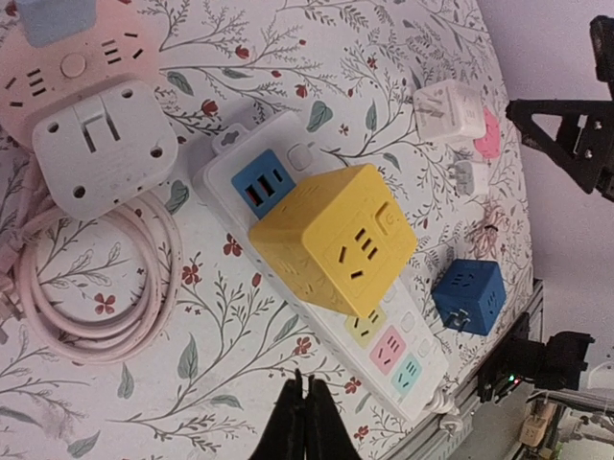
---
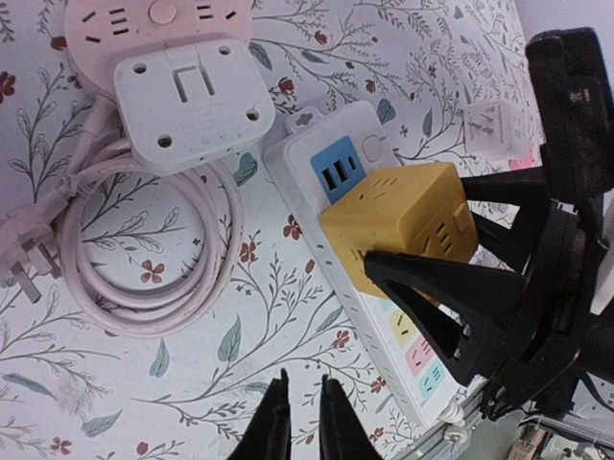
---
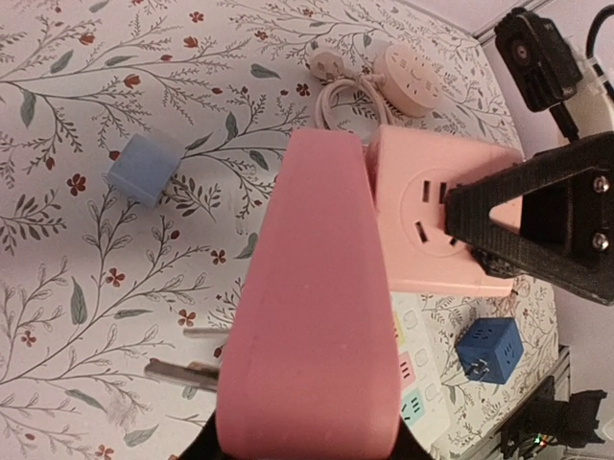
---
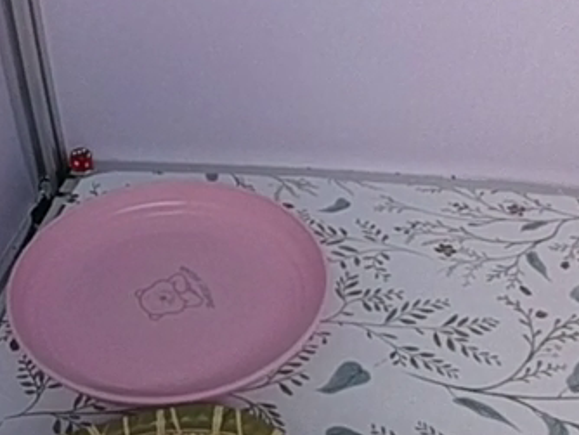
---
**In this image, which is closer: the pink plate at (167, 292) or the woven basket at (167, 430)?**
the woven basket

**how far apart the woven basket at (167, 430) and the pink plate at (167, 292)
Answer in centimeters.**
12.6 centimeters

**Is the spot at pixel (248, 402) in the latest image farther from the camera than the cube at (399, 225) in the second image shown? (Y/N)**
Y

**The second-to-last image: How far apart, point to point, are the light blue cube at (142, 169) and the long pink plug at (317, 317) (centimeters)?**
20.2 centimeters

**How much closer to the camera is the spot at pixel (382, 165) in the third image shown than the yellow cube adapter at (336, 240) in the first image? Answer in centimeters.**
3.8 centimeters

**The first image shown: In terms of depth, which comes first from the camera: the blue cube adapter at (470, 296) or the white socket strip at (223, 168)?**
the white socket strip

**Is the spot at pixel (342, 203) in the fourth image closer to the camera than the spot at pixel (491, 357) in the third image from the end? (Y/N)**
N

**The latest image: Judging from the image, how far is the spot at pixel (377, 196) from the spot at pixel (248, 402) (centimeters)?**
22.3 centimeters

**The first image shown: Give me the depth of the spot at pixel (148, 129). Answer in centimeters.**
13.7 centimeters

